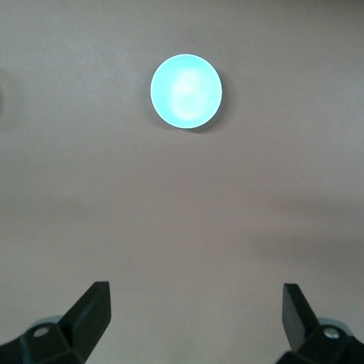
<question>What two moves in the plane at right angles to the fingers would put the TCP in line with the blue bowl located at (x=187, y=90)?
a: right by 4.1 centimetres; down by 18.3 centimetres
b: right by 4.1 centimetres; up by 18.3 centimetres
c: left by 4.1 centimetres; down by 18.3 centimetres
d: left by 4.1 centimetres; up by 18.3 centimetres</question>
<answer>d</answer>
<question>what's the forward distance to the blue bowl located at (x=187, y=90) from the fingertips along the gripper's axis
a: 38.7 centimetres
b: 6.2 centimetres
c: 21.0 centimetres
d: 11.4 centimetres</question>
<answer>a</answer>
